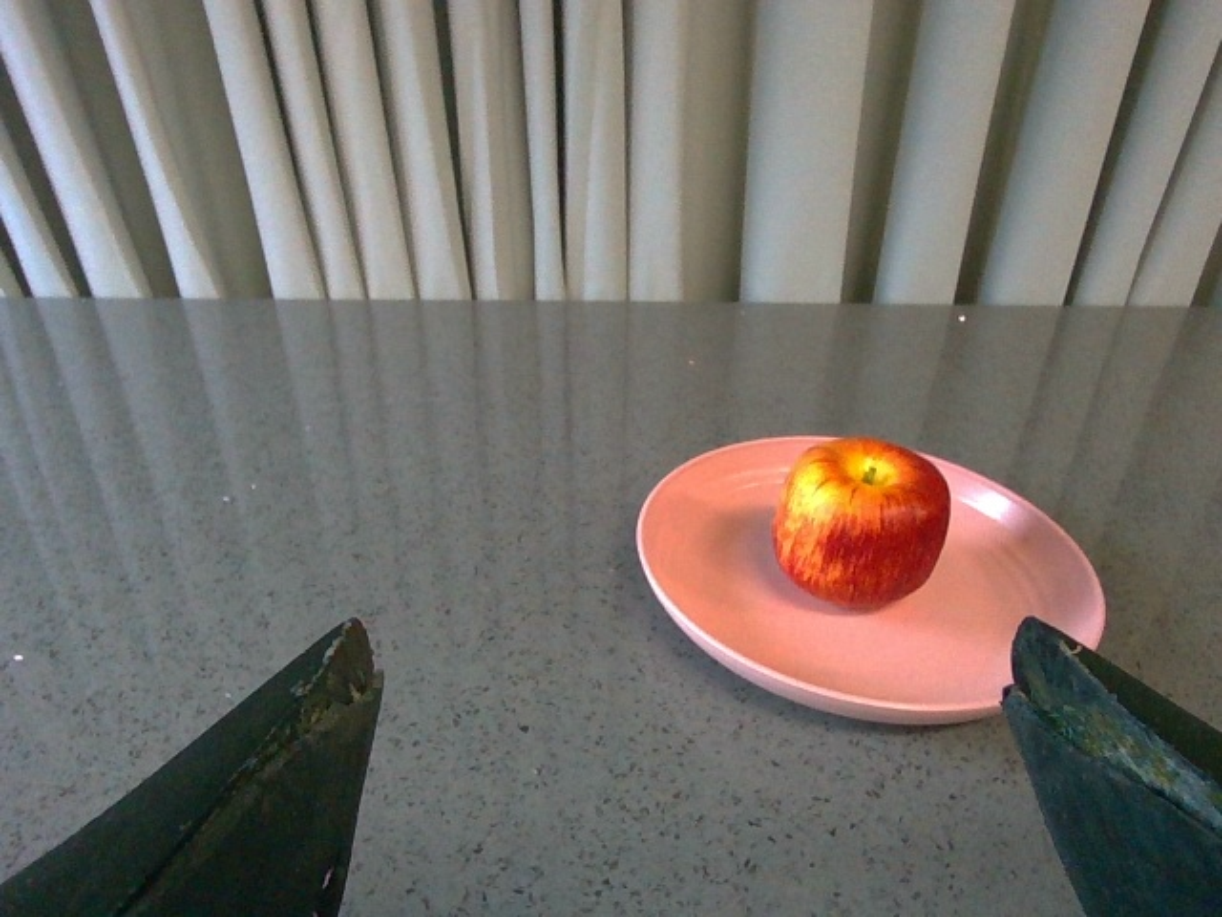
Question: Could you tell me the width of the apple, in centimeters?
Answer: Something like 6.7 centimetres.

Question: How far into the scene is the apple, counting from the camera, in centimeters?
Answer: 29.4 centimetres, roughly.

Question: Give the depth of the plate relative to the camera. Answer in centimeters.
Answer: Depth: 30.6 centimetres.

